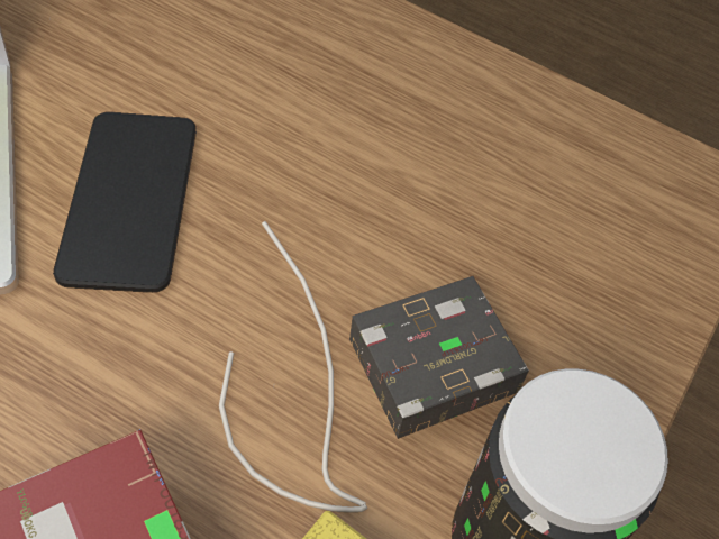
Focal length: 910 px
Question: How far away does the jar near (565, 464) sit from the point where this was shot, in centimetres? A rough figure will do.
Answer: 41

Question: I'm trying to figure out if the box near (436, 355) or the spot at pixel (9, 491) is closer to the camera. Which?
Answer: spot at pixel (9, 491)

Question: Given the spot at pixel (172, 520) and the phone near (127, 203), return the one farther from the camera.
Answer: phone near (127, 203)

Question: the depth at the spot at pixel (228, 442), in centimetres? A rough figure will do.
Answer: 56

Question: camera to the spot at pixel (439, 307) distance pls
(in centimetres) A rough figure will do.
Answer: 59

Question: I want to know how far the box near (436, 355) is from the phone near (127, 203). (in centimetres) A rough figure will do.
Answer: 25

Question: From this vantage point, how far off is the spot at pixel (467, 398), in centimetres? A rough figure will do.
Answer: 56

